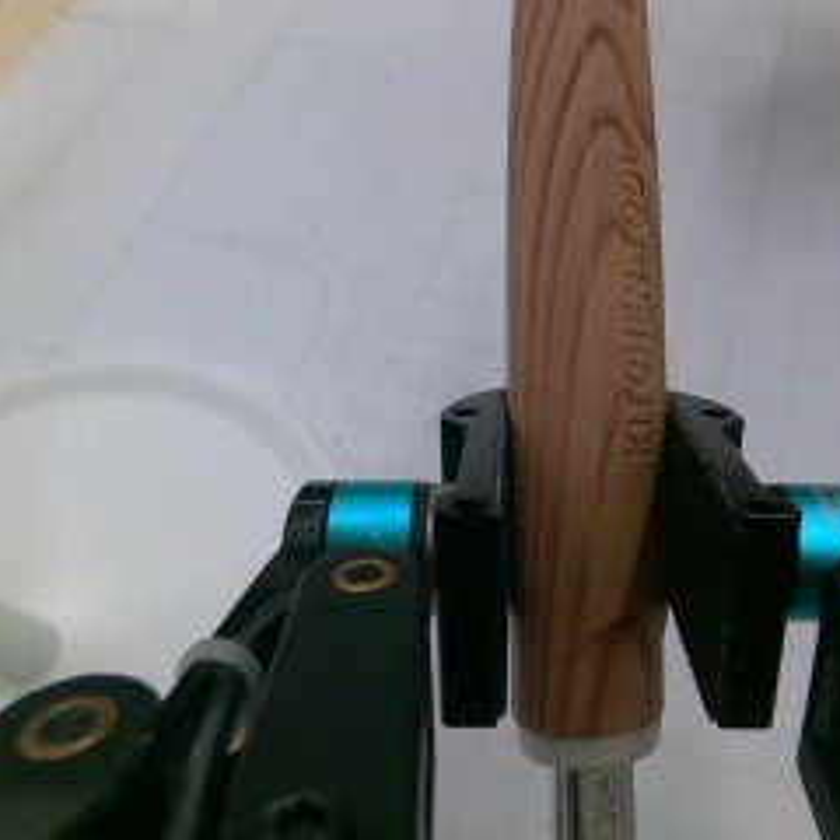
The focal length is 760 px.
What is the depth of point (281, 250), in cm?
31.9
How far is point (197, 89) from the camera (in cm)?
38.0
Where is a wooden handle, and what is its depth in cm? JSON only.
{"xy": [586, 379], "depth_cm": 9.2}
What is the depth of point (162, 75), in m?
0.387
